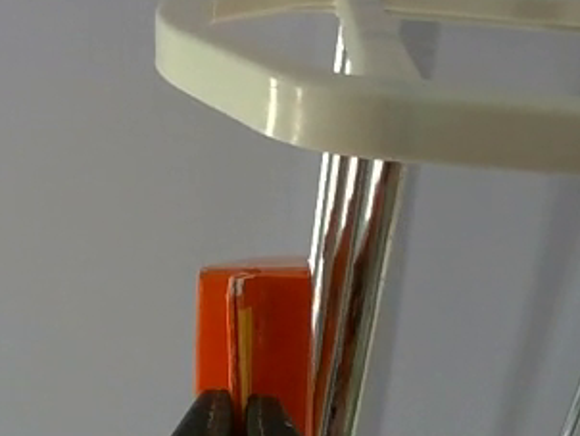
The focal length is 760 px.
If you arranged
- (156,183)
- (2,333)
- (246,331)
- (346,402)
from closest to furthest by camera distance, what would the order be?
(246,331) < (346,402) < (156,183) < (2,333)

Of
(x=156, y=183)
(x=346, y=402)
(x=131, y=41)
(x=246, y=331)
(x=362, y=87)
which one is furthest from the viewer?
(x=156, y=183)

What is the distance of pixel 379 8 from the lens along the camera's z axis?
0.911ft

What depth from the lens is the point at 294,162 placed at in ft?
1.28

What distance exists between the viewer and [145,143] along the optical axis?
382mm

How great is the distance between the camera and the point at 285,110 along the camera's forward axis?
0.629 ft

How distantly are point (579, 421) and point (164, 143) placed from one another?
0.961ft

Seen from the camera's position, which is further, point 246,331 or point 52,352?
point 52,352

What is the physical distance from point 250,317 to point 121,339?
299mm

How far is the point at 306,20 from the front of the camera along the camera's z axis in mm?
359

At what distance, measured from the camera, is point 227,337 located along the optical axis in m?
0.15

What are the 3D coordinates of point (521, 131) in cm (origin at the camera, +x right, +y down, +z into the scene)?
(5.4, -2.0, 18.5)

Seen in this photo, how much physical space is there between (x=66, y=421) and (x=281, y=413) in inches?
14.49

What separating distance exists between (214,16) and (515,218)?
202 mm

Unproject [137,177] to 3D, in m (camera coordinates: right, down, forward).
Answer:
(-0.079, -0.020, 0.389)

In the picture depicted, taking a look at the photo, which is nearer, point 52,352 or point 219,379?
point 219,379

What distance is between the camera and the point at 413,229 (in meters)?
0.40

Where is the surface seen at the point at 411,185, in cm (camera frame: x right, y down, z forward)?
(6.1, -1.6, 39.4)

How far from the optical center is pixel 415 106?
0.18 m

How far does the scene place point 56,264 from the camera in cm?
40.5

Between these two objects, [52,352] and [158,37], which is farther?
[52,352]

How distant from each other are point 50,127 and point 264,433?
29.2 centimetres

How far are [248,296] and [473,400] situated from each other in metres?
0.34
